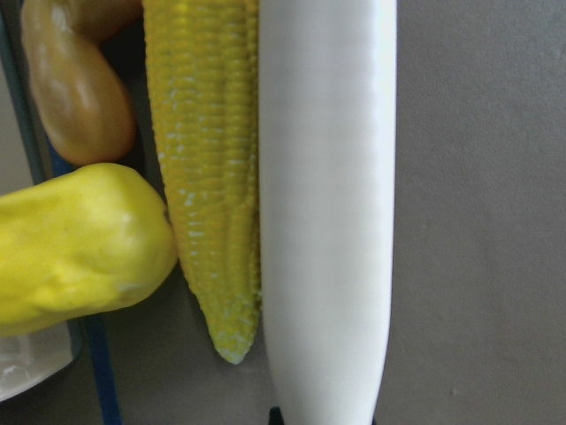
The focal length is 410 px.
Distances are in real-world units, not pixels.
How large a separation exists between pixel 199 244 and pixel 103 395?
0.385ft

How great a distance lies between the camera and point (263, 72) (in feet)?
0.358

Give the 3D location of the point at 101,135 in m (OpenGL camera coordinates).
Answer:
(-0.071, 0.029, -0.160)

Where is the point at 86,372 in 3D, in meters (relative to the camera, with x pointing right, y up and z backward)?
(-0.097, -0.079, -0.200)

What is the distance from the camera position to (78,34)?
0.510 ft

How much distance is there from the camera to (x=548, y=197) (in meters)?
0.179

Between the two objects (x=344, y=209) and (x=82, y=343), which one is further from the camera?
(x=82, y=343)

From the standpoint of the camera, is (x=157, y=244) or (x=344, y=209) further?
(x=157, y=244)

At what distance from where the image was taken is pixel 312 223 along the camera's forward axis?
104mm

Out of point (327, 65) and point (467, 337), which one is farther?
point (467, 337)

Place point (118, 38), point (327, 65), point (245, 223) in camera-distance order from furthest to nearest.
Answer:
point (118, 38)
point (245, 223)
point (327, 65)

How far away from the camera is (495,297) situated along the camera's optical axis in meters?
0.186

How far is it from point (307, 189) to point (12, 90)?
15.7 centimetres

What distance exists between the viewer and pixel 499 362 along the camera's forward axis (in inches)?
7.47

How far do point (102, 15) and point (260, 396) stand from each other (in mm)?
179

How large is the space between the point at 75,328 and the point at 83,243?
76mm

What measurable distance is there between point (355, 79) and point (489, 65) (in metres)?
0.105

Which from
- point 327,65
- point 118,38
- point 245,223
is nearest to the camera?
point 327,65

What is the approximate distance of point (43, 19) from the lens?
151mm

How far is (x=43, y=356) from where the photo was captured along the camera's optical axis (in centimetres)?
19.3

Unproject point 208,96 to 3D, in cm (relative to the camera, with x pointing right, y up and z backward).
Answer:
(-2.3, 3.5, -12.6)

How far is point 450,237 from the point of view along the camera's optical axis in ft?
0.603

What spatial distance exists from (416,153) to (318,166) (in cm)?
9.3
